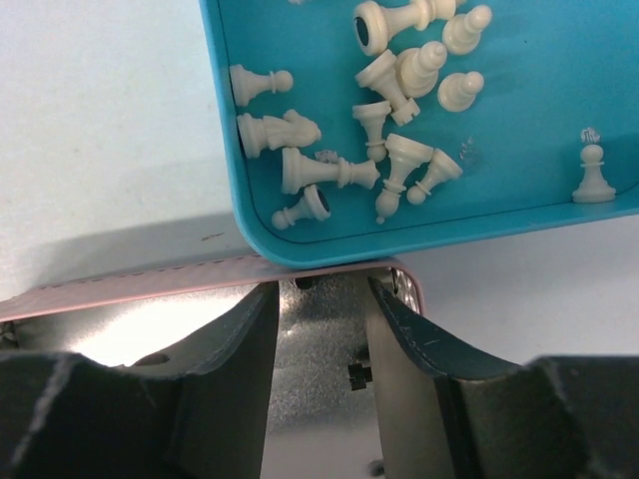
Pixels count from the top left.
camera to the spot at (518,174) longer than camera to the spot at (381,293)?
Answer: yes
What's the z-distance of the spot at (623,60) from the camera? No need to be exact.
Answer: approximately 167 millimeters
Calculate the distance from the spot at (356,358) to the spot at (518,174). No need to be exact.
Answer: approximately 110 millimeters
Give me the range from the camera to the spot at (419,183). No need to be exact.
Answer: approximately 165 millimeters
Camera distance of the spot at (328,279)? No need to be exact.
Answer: approximately 173 millimeters
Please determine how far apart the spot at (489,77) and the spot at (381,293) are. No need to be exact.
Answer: approximately 111 millimeters
